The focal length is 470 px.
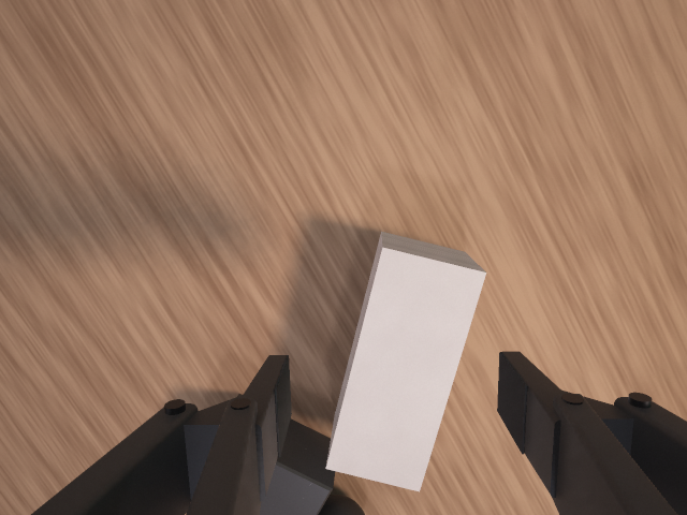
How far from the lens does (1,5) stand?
10.19 inches

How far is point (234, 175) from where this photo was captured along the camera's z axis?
26.8cm

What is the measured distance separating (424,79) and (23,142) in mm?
227

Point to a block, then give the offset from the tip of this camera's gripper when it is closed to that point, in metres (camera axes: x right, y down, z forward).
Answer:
(404, 361), offset (0.014, 0.011, 0.082)

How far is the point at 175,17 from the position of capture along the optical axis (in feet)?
0.83

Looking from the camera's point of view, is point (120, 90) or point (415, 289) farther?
point (120, 90)

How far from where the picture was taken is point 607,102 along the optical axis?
24.7 centimetres

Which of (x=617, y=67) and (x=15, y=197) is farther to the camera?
(x=15, y=197)

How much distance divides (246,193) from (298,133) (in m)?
0.04

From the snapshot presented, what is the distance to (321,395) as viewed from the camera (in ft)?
0.95

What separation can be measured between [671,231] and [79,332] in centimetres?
34.8

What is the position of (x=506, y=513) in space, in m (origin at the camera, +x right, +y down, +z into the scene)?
(0.103, 0.161, 0.297)

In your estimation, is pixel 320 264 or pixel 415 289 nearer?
pixel 415 289

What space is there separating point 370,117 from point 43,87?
0.596 feet

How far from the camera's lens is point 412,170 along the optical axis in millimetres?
261

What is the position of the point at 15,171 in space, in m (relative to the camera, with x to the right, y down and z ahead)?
(-0.188, -0.050, 0.276)

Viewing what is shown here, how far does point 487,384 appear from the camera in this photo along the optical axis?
282 millimetres

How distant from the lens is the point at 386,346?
0.23 metres
